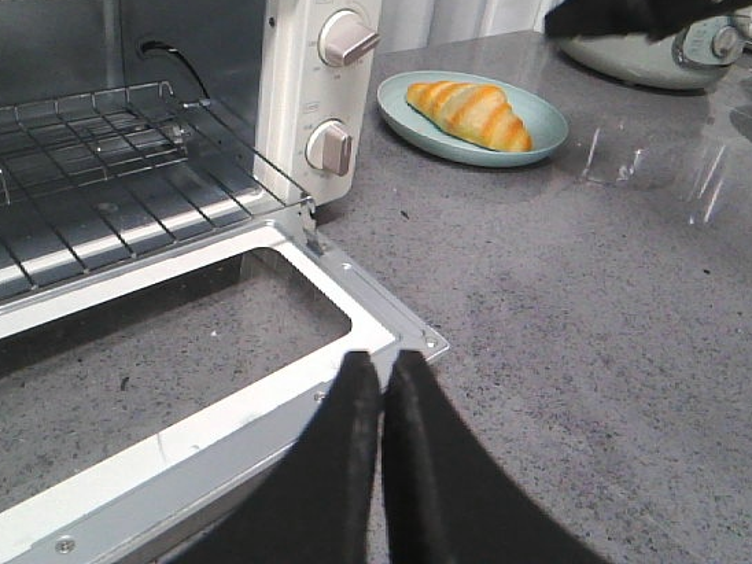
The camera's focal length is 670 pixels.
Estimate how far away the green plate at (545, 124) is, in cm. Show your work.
Actual size ≈ 19.2 cm
Edge pixels: (378, 101), (565, 138)
Size in the image = √((565 − 378)² + (138 − 101)²) = 191 px
Distance from the camera = focal length × actual size ÷ size in the image = 670 × 19.2 ÷ 191 = 67.4 cm
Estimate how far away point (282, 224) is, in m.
0.45
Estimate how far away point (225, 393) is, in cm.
36.6
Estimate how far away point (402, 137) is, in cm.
66.5
